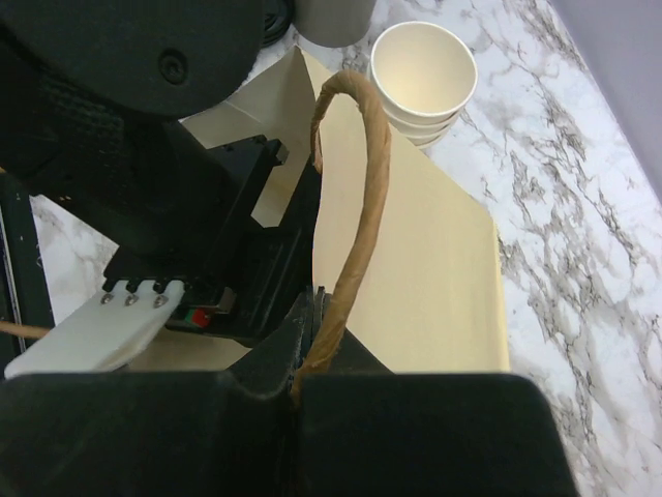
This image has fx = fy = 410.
**Question:** is the point at (409, 101) closer than 24 centimetres to the camera
**Answer:** no

**Question:** Between the point at (79, 208) and the point at (9, 304), how much farther out is the latter? (Unit: centimetres)
**Answer:** around 23.9 centimetres

**Question:** Which one is more distant from the lens: the point at (157, 37) or the point at (488, 179)?
**Answer:** the point at (488, 179)

**Question:** Check whether the distance from the camera to the point at (333, 236) is below 10 centimetres.
**Answer:** no

**Question:** Judge whether the point at (174, 327) lies more than 7.9 centimetres away from the camera.
**Answer:** yes

